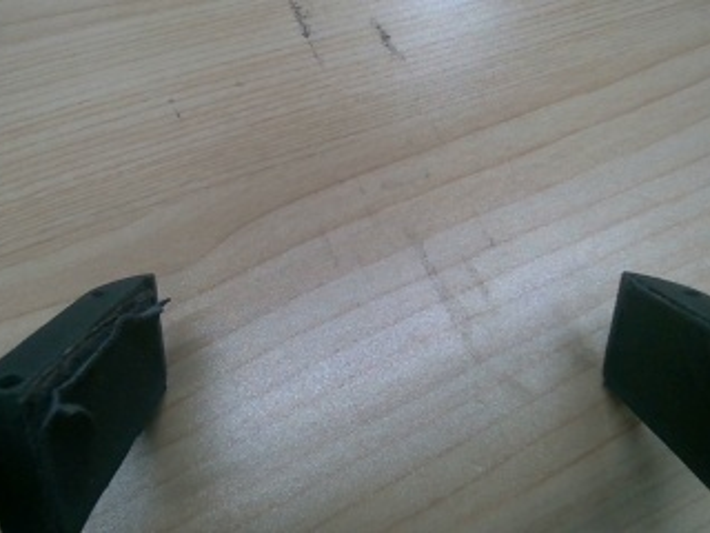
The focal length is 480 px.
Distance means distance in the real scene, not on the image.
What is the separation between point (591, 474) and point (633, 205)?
64 millimetres

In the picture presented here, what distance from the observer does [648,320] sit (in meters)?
0.076

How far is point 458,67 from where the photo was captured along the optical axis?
0.137m

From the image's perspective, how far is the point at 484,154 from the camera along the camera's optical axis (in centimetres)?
12.4

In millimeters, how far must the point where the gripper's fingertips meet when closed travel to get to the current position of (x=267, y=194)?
36

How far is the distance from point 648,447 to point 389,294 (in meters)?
0.058

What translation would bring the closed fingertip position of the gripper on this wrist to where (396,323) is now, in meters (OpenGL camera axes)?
(0.005, -0.005, 0.010)

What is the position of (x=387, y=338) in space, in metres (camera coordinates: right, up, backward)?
(0.007, -0.015, -0.103)

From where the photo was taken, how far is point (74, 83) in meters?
0.132

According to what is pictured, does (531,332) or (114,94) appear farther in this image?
(114,94)

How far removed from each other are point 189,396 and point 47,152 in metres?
0.078

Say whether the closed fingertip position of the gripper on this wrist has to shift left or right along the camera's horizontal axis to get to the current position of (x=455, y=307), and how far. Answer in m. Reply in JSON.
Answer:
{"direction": "right", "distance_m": 0.018}

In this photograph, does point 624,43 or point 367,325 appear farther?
point 624,43

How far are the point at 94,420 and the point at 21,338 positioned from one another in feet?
0.166

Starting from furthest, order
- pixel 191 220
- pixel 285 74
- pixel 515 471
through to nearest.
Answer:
pixel 285 74
pixel 191 220
pixel 515 471

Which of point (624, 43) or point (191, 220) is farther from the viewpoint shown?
point (624, 43)

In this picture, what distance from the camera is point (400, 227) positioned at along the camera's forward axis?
0.375 feet

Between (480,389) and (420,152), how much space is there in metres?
0.060

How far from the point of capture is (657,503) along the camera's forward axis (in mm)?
91

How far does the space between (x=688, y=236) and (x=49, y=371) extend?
13.1 cm

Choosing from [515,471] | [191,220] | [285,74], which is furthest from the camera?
[285,74]

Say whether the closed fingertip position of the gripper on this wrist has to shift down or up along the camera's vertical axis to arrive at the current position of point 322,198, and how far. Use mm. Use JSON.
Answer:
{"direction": "up", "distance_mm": 24}

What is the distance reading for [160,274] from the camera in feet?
0.354

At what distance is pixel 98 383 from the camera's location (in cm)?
6.6

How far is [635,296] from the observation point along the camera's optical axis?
0.079 meters

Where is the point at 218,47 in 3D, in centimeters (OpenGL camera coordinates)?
(-4.0, 6.4, -13.9)

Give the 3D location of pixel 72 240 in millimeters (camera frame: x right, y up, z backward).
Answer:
(-67, 6, -111)
